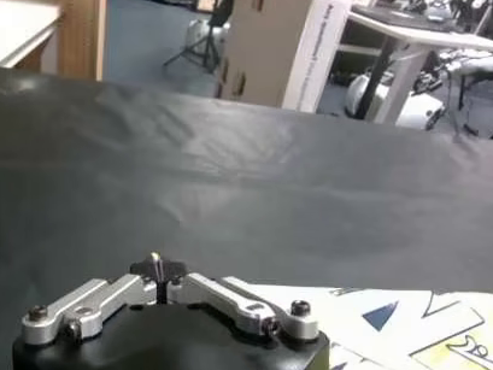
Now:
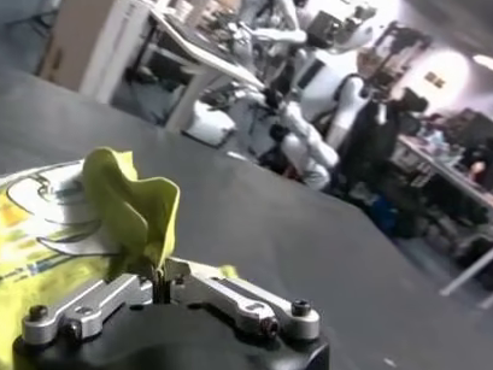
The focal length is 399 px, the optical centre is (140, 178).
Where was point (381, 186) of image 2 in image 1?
out of view
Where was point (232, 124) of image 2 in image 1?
[439, 104]
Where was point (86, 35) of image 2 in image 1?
[275, 52]
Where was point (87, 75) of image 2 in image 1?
[287, 92]
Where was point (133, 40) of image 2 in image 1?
[334, 42]
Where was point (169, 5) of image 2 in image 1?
out of view
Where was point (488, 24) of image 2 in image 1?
out of view
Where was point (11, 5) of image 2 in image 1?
[163, 44]
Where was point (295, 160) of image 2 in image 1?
out of view
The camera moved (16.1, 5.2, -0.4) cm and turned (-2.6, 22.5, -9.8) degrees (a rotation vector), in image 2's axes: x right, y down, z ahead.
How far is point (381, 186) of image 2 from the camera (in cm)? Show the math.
Match in image 1: out of view, so can't triangulate
Depth by eye ≈ 297.5 cm
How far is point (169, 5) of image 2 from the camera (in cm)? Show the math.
Match in image 1: out of view, so can't triangulate
Depth by eye ≈ 184.0 cm
